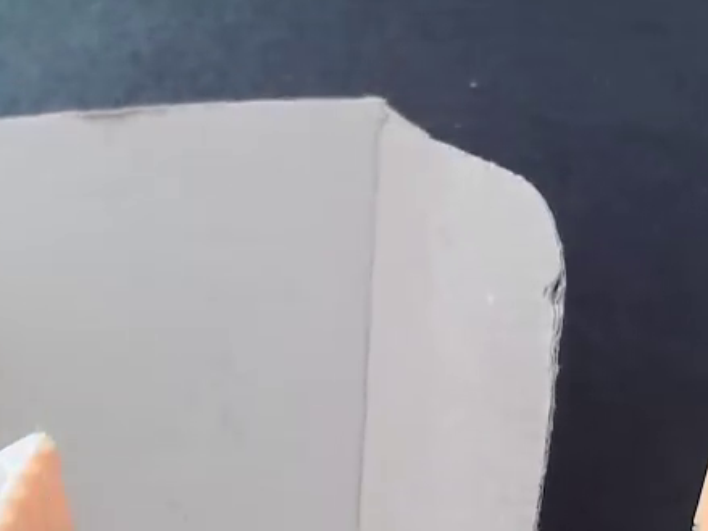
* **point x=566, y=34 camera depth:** 343 mm
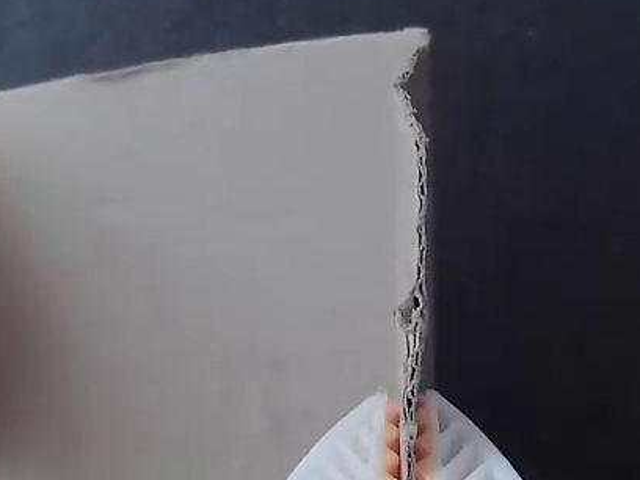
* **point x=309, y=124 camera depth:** 192 mm
